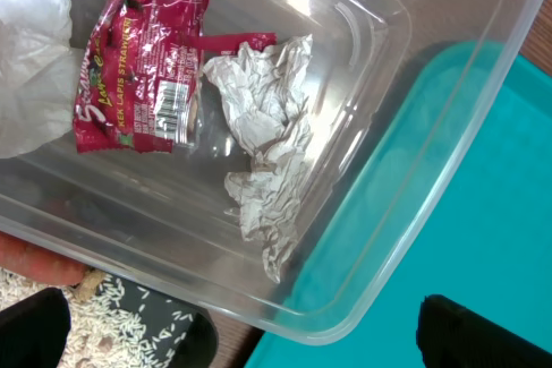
Please state the horizontal and vertical adjustment that aligns the gripper's axis with the red snack wrapper @ (146, 45). In millimeters, please. Roughly is fine.
52 millimetres to the left / 50 millimetres up
how much do we shift the wrist sideways to center the fingers on the white tissue @ (257, 77)
In millimeters, please. Roughly is fine.
8 millimetres to the right
Would the jaws have to travel up or down in the wrist-cam image to be aimed directly at the white tissue @ (257, 77)?
up
If I'm looking through this camera, how far away is the white tissue @ (257, 77) (millimeters)? Roughly is fine.
209 millimetres
How far must the jaws travel forward to reach the level of the red snack wrapper @ (146, 45) (millimeters)? Roughly is fine.
138 millimetres
Estimate depth: the teal tray @ (507, 253). In millimeters, please. Roughly is fine.
284 millimetres
how far left or right do the fingers have to go to be in line with the teal tray @ (507, 253)
In millimeters, please. Roughly is fine.
205 millimetres to the right
